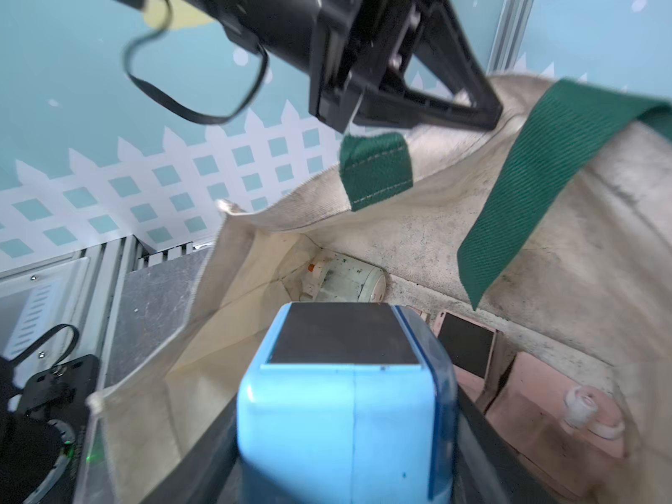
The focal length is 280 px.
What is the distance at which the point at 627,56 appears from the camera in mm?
367

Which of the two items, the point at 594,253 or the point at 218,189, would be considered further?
the point at 218,189

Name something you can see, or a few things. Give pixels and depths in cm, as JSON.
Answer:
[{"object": "blue pencil sharpener", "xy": [340, 414], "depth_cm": 6.8}]

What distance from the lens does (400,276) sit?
0.32m

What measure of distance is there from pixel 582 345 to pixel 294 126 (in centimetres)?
46.4

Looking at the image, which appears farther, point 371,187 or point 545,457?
point 545,457

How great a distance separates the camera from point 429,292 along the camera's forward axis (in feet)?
1.03

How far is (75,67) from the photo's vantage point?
1.147ft

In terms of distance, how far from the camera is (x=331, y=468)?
0.227 ft

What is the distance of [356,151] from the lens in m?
0.14

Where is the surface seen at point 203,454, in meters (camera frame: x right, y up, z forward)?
(-0.032, -0.046, 0.072)

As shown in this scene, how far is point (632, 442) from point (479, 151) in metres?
0.22

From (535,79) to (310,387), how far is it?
16.9cm

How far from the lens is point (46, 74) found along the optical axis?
0.35 m

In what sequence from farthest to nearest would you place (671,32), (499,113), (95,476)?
(671,32)
(95,476)
(499,113)

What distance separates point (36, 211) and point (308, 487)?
0.57 m

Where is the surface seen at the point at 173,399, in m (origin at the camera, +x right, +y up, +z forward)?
(-0.101, -0.086, 0.185)

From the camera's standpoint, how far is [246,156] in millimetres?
482
